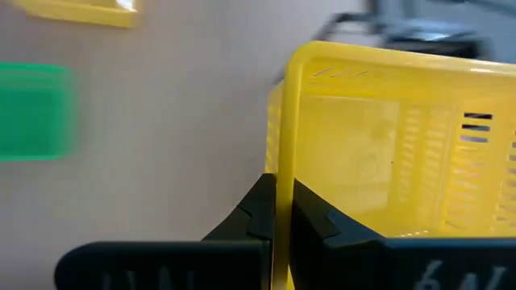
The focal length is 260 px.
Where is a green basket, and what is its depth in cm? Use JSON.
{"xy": [36, 96], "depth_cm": 34.6}
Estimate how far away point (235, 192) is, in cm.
40.4
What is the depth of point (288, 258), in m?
0.086
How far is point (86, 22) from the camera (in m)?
0.381
